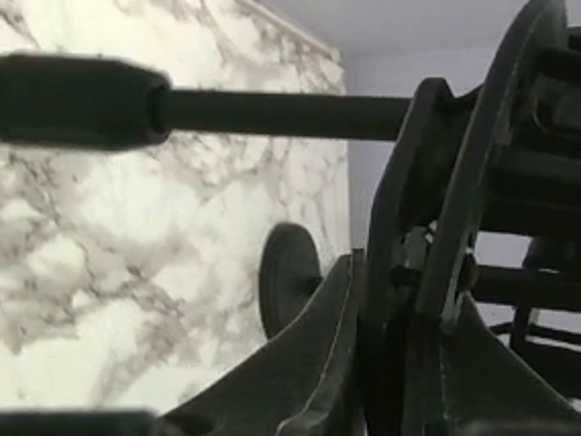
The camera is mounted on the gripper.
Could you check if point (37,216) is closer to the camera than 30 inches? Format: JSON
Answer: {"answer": true}
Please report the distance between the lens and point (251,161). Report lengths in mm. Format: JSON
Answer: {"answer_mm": 646}
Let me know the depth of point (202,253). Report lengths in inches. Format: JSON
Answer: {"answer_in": 22.3}
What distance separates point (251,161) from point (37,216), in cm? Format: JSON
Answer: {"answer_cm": 25.6}
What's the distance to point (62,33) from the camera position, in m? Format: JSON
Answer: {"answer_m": 0.429}
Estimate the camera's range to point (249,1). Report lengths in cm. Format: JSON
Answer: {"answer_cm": 64.9}
